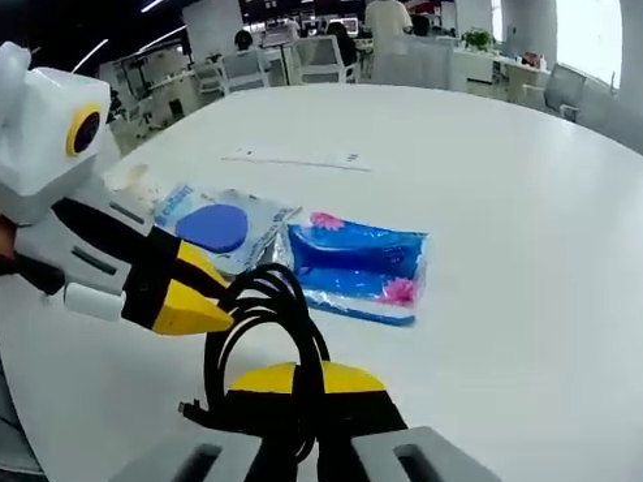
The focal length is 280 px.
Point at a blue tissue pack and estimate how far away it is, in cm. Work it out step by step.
Position in the image: (359, 266)
Endpoints: (275, 252), (423, 282)
Apparent size = sqrt((423 - 275)^2 + (282 - 252)^2) = 151 px
Physical size ≈ 13.6 cm
Depth = focal length * physical size / apparent size = 280 * 13.6 / 151 = 25.2 cm
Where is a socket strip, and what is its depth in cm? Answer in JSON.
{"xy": [294, 159], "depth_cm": 44.8}
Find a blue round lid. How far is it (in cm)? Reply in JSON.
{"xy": [216, 224], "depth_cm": 32.6}
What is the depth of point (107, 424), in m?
0.159
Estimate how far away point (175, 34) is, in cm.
422.3
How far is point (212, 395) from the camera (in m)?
0.147
